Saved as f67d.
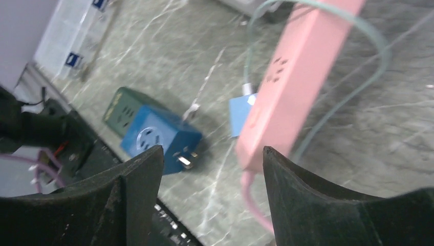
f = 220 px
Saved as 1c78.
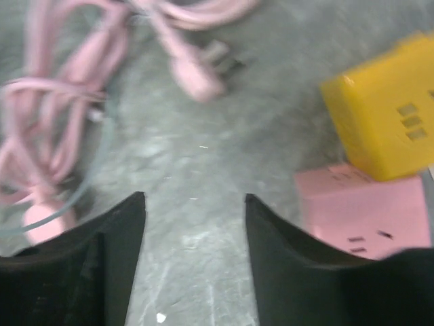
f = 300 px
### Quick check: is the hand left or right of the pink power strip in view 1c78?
Left.

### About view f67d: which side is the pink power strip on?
Right.

